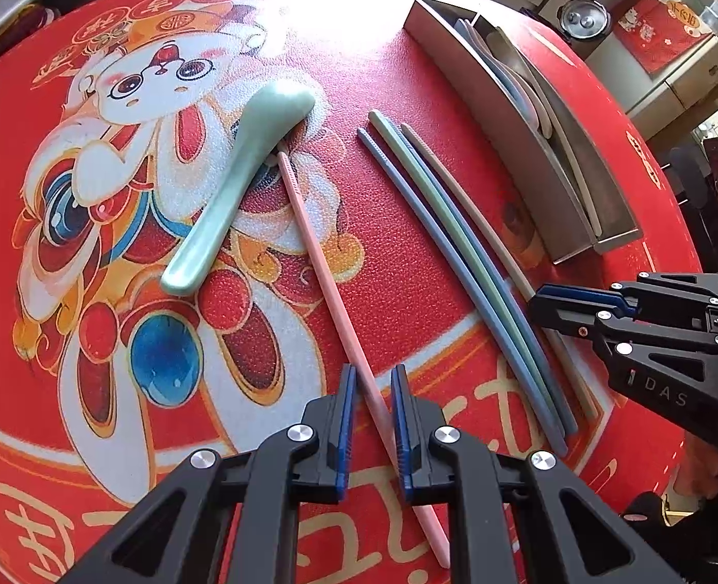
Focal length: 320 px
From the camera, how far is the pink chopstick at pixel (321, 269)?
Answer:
The depth is 139 mm.
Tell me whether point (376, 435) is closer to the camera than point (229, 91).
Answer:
Yes
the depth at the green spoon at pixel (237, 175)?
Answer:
Depth: 136 mm.
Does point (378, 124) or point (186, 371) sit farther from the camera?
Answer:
Point (378, 124).
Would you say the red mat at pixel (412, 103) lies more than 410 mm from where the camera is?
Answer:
No
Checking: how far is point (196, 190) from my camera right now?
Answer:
Somewhere near 137 mm.
